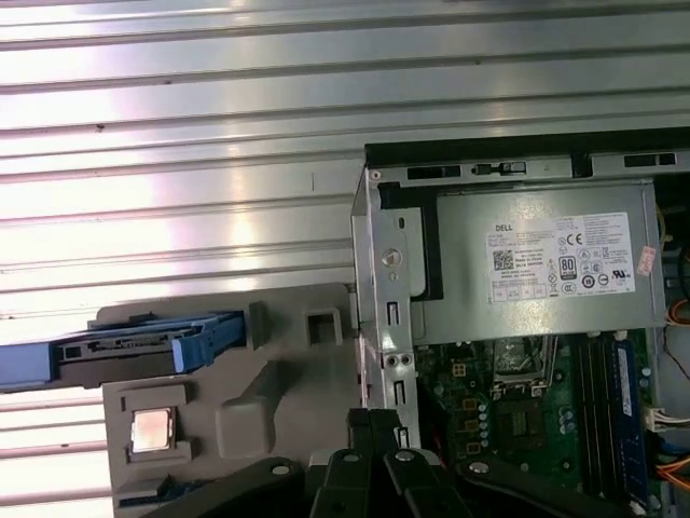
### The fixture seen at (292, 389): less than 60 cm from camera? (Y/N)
Y

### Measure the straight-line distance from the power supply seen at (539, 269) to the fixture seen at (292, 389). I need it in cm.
23.1 cm

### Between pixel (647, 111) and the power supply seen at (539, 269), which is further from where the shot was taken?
pixel (647, 111)

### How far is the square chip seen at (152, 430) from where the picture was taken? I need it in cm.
35.3 cm

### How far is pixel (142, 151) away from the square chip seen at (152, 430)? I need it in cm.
24.2 cm

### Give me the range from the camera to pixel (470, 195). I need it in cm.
22.3 cm

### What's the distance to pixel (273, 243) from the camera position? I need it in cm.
38.0 cm

